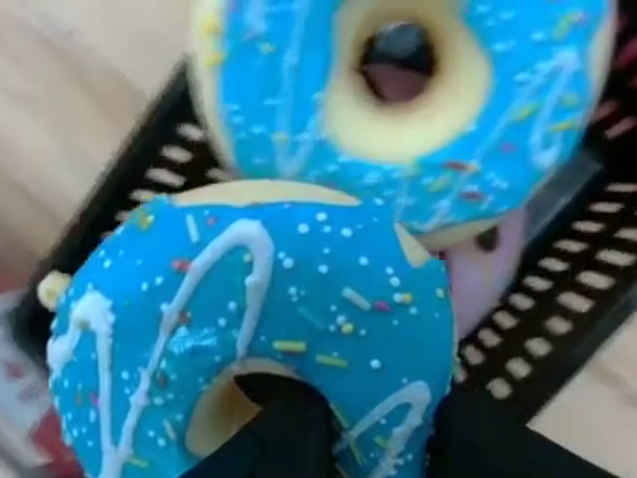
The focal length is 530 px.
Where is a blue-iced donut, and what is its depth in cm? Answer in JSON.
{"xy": [249, 351], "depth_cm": 8.3}
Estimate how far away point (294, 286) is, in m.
0.080
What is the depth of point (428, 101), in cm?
10.2
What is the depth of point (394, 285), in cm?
8.0
